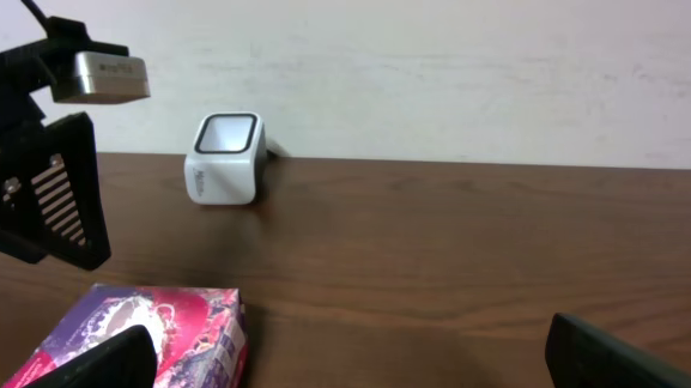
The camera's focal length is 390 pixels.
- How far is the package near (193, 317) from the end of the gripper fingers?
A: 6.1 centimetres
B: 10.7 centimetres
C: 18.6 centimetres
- C
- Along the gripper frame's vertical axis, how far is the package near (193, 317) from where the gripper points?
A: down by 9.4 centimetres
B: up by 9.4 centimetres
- A
